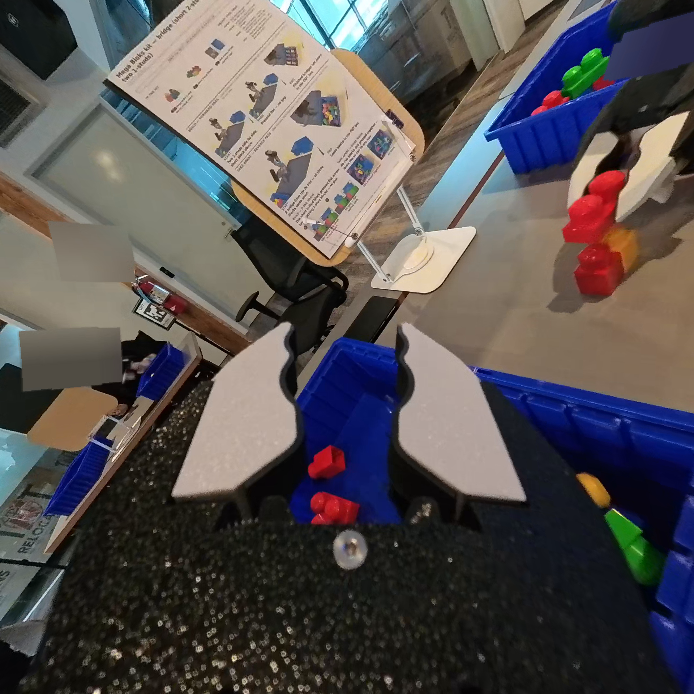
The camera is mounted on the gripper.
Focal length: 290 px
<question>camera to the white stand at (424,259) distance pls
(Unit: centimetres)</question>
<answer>About 62cm.</answer>
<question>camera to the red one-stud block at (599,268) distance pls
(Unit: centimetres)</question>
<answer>About 32cm.</answer>
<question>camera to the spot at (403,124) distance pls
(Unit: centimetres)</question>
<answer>About 55cm.</answer>
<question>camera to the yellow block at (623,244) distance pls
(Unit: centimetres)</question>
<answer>About 32cm.</answer>
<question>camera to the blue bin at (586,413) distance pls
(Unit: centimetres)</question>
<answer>About 21cm.</answer>
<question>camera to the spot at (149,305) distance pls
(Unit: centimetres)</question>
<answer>About 246cm.</answer>
